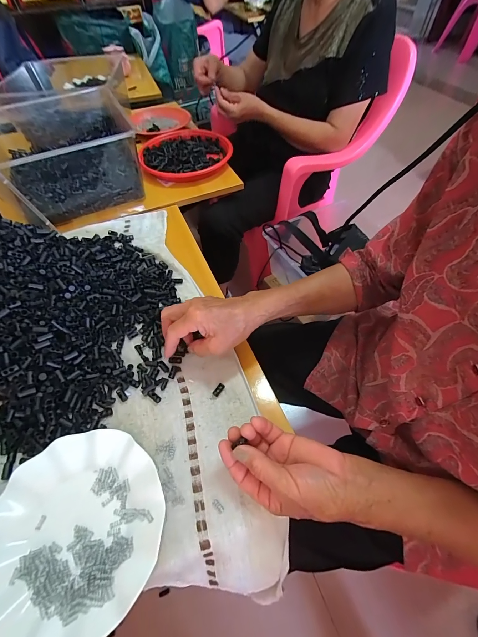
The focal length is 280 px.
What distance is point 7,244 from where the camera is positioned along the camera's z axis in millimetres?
421

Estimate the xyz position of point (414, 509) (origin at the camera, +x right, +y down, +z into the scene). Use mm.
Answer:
(164, 179, 262)

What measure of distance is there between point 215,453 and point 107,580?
15.1cm

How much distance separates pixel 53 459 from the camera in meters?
0.328

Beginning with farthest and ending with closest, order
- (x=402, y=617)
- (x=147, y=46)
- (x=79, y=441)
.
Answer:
(x=147, y=46)
(x=402, y=617)
(x=79, y=441)

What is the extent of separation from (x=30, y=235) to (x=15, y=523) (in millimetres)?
397

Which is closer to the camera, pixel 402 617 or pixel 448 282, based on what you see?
pixel 448 282

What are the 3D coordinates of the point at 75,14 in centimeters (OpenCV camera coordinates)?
(-82.4, -152.7, 140.4)

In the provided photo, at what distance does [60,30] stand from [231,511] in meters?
2.207

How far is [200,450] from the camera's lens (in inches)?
13.60

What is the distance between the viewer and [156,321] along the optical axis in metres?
0.440

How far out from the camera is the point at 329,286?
395 mm

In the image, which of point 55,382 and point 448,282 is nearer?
point 448,282

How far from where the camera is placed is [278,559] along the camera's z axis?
0.309m

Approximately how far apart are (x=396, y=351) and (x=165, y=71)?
1.781 meters

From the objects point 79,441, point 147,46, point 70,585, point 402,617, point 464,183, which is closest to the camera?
point 464,183

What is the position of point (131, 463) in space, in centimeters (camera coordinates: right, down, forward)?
(-12.5, 16.9, 32.6)

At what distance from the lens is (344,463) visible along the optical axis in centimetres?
28.2

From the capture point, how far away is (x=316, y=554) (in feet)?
1.087

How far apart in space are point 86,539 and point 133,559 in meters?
0.058

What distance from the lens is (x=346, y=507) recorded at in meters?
0.257

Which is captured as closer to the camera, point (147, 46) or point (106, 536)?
point (106, 536)

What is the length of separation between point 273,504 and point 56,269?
446mm
